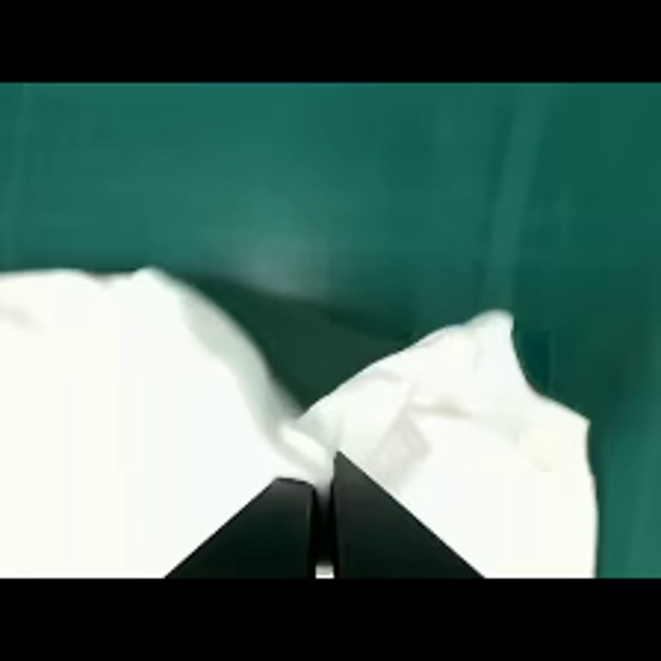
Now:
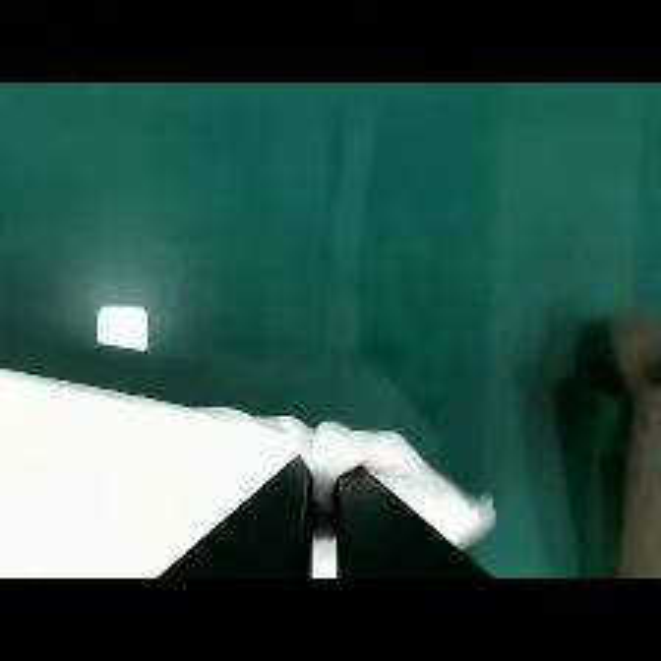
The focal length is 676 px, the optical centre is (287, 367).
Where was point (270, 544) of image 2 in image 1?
on the gripper
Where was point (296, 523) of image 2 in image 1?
on the gripper
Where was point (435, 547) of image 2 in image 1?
on the gripper
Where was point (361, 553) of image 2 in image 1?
on the gripper
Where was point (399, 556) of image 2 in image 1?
on the gripper
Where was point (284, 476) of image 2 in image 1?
on the gripper
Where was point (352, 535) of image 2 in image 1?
on the gripper
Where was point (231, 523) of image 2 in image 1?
on the gripper
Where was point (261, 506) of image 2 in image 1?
on the gripper
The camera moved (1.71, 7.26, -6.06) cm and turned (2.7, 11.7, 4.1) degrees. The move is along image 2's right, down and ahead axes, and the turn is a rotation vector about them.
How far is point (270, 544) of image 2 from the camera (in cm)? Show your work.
In image 1: it moves with the camera, so can't triangulate
Estimated depth ≈ 11.8 cm
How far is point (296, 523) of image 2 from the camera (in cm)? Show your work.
In image 1: it moves with the camera, so can't triangulate
Estimated depth ≈ 12.9 cm
